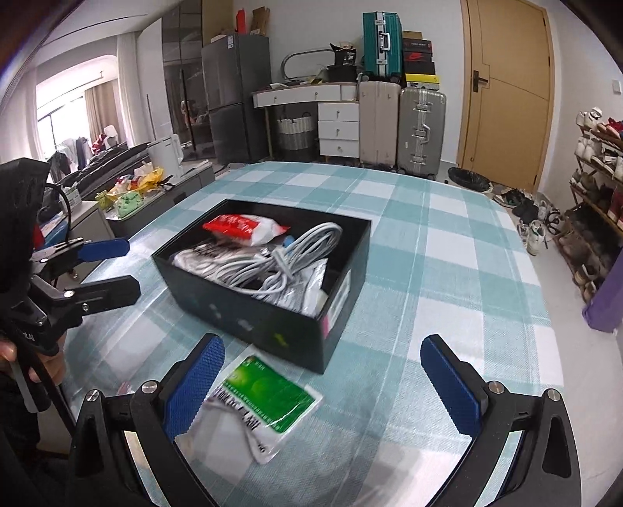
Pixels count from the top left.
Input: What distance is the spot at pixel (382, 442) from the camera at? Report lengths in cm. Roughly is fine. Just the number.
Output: 13
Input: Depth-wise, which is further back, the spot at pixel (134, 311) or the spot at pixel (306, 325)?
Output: spot at pixel (134, 311)
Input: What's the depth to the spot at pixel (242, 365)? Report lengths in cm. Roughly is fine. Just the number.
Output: 17
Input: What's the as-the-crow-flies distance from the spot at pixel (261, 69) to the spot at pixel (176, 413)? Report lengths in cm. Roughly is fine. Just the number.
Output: 265
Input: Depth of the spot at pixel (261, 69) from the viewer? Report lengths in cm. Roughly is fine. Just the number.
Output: 167
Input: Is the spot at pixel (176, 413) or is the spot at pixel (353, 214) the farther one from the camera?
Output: spot at pixel (353, 214)
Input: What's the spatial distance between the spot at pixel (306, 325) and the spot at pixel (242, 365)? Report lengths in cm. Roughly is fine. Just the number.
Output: 8
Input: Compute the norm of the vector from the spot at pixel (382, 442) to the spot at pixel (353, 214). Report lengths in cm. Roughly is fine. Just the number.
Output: 31
